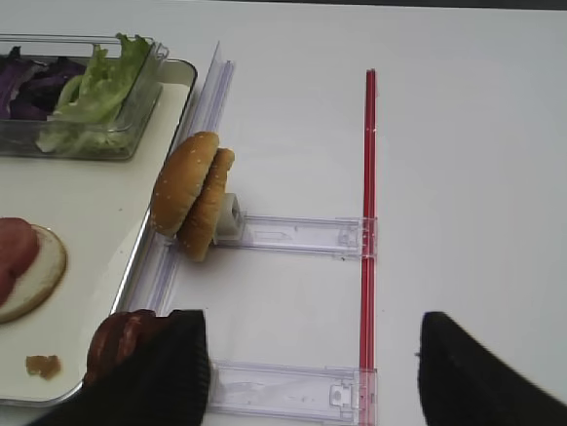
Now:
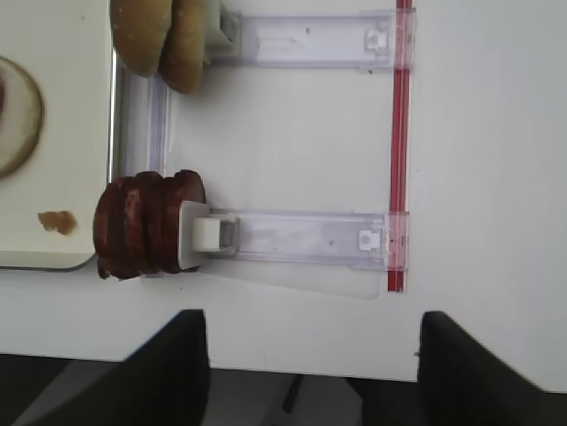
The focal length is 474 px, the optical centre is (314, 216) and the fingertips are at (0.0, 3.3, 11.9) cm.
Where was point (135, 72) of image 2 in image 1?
[160, 230]
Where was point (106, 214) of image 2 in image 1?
[106, 333]
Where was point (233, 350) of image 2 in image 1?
out of view
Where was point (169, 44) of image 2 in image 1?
[194, 207]
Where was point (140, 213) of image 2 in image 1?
[136, 334]
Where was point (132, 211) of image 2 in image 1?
[130, 331]
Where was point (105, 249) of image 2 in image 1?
[97, 361]
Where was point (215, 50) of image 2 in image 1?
[223, 233]
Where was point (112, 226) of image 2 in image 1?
[109, 342]
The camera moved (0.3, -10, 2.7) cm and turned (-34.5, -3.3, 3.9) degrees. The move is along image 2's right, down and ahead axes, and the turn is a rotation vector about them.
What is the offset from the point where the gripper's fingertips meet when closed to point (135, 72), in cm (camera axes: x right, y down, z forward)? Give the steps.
Match in image 1: (160, 230)
Lens distortion: small
Corrected for the turn = (160, 230) rotated by (34.5, 3.3, -3.9) degrees = (156, -74)
Parallax in y = -74 − 72 = -146 px
Pixels from centre = -74 − 216 = -290 px
Depth = (focal length × move down − pixels from centre × move ahead) / parallax = (474 × (-10) − (-290) × 2.7) / (-146) = (-4740 − (-783)) / (-146) = -3957 / (-146) = 27.1 cm
Right of the camera ≈ -10.1 cm
Down from the camera ≈ -8.1 cm
Offset = (right, down, depth) − fingertips = (-10.1, -8.1, 27.1) − (0.0, 3.3, 11.9) = (-10.1, -11.4, 15.2) cm
Between the fingers? no
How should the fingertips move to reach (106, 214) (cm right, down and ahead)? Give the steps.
Match in image 1: (106, 333)
Lens distortion: small
Corrected for the turn = (106, 333) rotated by (34.5, 3.3, -3.9) degrees = (131, 52)
Parallax in y = 52 − 214 = -162 px
Pixels from centre = 52 − 216 = -164 px
Depth = (focal length × move down − pixels from centre × move ahead) / parallax = (474 × (-10) − (-164) × 2.7) / (-162) = (-4740 − (-442.8)) / (-162) = -4297.2 / (-162) = 26.5 cm
Right of the camera = (x − centre x) × depth / focal length = (106 − 314) × 26.5 / 474 = -11.6 cm
Down from the camera = (y − centre y) × depth / focal length = (214 − 216) × 26.5 / 474 = -0.1 cm
Offset = (right, down, depth) − fingertips = (-11.6, -0.1, 26.5) − (0.0, 3.3, 11.9) = (-11.6, -3.4, 14.6) cm
Between the fingers? no
